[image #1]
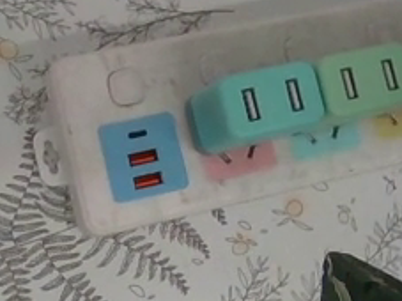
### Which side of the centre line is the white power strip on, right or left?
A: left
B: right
A

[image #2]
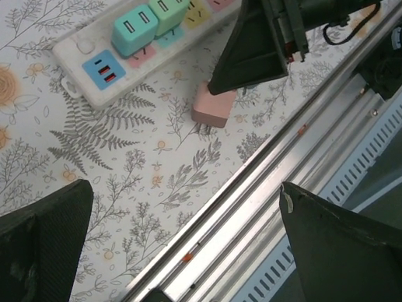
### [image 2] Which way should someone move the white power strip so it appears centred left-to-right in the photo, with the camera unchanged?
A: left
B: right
B

